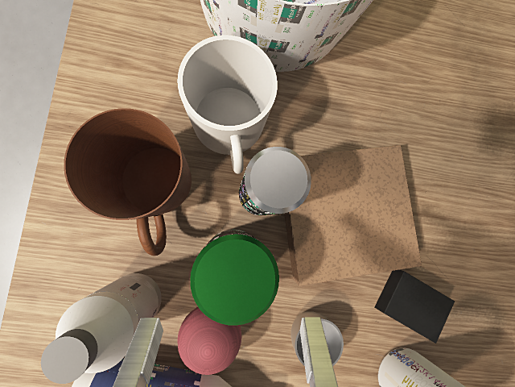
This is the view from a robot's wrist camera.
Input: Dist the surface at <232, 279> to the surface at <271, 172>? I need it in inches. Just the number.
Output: 3.7
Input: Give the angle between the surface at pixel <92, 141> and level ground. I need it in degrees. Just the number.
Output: 87
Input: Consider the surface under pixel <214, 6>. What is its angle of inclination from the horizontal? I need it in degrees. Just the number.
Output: 84
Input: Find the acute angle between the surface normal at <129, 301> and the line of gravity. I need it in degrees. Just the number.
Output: 90
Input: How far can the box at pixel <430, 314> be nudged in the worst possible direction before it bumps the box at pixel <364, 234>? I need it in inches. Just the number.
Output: 0.2
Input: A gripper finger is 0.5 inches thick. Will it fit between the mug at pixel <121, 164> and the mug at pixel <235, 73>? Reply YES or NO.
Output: YES
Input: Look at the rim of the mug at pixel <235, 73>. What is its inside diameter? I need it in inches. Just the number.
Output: 3.2
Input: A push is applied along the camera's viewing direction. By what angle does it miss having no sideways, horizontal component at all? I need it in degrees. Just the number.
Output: 8
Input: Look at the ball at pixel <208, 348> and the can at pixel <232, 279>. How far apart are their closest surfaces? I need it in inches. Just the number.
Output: 0.3
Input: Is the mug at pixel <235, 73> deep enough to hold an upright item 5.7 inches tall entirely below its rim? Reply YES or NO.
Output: NO
